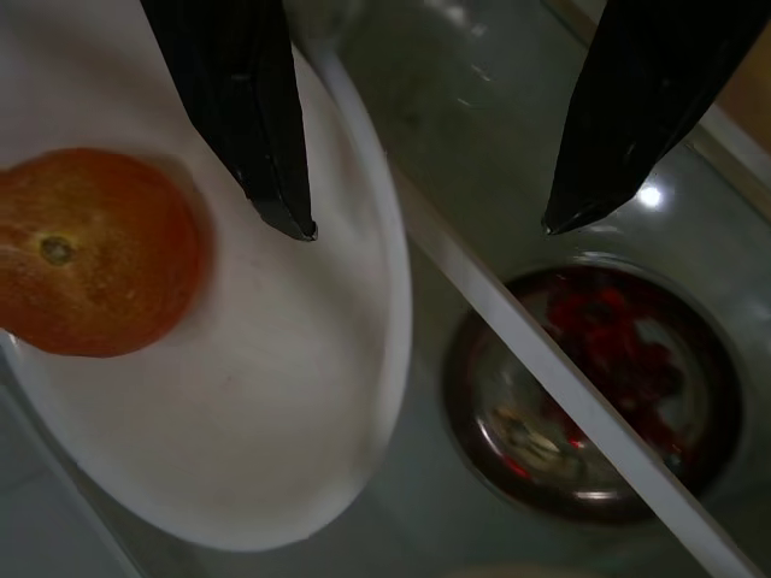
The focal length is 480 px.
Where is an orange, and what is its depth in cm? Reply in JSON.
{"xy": [90, 253], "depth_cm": 13.3}
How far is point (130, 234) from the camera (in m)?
0.139
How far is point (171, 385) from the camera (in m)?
0.172
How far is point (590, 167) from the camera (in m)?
0.088
